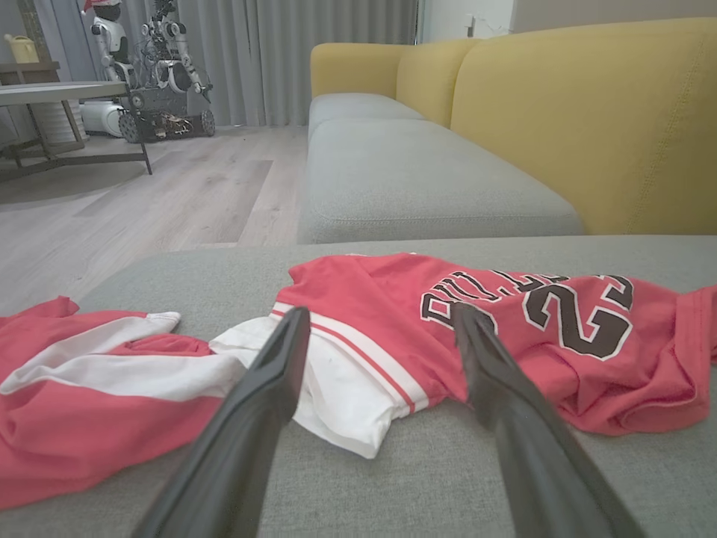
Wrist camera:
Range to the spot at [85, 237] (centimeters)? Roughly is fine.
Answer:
That's 136 cm.
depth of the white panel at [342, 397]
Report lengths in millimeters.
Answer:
Depth: 244 mm.
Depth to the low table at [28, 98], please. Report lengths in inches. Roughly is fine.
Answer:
60 in from the camera.
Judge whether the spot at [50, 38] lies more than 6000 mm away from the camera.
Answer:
No.
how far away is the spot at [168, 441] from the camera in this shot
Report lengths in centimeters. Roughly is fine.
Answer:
Roughly 19 cm from the viewpoint.
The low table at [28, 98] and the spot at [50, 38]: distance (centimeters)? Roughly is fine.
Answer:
Around 218 cm.
